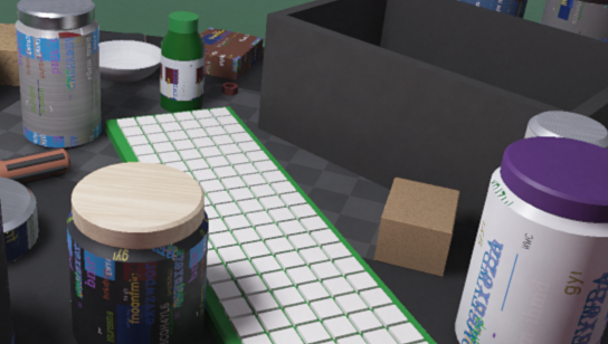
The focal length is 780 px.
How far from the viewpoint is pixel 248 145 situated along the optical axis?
0.712m

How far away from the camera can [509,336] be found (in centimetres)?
48.4

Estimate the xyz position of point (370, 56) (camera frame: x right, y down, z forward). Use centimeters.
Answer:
(5.6, -9.9, 66.8)

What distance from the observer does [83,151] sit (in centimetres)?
70.6

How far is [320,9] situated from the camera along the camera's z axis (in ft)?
2.520

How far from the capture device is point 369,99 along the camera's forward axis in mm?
684

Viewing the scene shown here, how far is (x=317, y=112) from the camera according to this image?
0.726 meters

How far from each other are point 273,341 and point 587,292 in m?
0.187

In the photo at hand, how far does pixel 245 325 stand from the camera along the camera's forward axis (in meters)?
0.497

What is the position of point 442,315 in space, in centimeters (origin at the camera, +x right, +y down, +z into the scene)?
(9.6, 10.1, 55.6)

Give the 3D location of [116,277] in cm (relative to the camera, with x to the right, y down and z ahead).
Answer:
(-10.6, 6.0, 43.5)

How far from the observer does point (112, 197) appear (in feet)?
1.474

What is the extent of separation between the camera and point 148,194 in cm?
45.6
